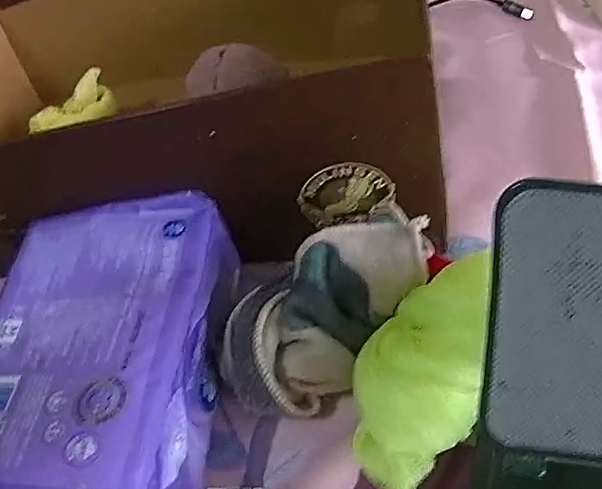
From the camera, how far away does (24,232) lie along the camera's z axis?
31.9cm

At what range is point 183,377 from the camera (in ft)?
0.774

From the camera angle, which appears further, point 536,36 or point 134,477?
point 536,36

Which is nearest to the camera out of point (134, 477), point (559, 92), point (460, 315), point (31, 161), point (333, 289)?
point (134, 477)

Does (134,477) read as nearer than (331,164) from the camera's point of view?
Yes

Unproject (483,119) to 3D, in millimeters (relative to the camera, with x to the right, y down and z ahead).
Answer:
(113, -79, 387)

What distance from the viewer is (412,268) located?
0.240 meters

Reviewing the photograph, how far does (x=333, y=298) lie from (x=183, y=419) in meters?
0.073

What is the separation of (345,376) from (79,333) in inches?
4.23

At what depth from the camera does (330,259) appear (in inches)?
9.68

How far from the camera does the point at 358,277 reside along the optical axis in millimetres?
245

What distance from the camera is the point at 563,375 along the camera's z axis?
0.178 m

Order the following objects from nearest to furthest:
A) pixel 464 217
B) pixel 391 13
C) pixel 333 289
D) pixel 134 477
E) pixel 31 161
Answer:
pixel 134 477 < pixel 333 289 < pixel 31 161 < pixel 464 217 < pixel 391 13

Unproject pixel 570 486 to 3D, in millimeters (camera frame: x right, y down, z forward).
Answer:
(106, 86, 219)

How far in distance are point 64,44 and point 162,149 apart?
0.844 ft

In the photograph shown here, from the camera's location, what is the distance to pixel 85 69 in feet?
1.569

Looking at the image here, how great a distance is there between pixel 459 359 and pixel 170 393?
102mm

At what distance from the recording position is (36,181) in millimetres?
285

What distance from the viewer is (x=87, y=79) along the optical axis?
404mm

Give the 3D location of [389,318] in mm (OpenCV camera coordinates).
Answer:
(34, 28, 249)

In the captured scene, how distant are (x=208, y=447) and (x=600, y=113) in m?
0.302

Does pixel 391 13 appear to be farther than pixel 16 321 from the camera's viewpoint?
Yes

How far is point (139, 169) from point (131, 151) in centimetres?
1.1
